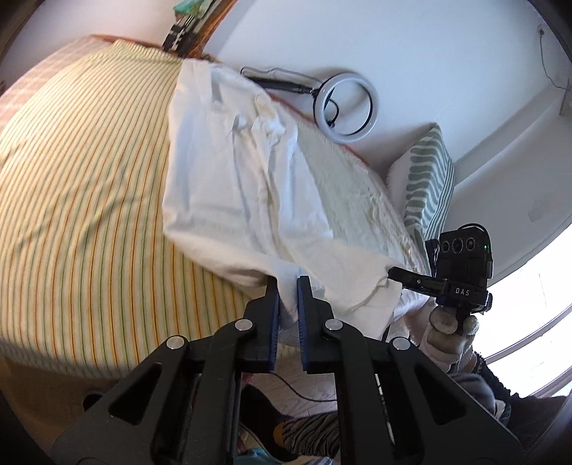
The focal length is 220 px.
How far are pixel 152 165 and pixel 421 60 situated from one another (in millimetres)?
872

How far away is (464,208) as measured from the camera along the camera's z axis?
1130 millimetres

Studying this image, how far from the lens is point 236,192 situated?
244 millimetres

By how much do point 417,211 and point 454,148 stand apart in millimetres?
594

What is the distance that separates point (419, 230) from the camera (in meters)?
0.79

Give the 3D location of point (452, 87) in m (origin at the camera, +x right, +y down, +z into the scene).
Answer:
(0.709, -0.592, 0.597)

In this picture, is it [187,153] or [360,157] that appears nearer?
[187,153]

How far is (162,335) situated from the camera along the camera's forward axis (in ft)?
0.44

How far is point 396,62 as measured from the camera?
1.705 feet

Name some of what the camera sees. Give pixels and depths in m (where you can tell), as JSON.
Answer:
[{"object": "green-patterned pillow", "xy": [429, 179], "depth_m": 0.799}, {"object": "white shirt", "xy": [236, 186], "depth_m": 0.249}, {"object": "ring light", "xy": [345, 107]}]

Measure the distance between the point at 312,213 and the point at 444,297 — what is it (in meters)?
0.22

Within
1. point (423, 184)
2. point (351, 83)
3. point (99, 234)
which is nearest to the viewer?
point (99, 234)

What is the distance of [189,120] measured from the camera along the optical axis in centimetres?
24.8

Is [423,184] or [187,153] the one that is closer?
[187,153]

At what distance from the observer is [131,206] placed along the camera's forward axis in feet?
0.54

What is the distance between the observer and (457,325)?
0.627 feet

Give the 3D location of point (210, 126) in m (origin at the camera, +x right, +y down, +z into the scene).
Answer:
(-0.106, -0.139, 0.274)

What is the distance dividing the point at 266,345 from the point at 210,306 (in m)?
0.12
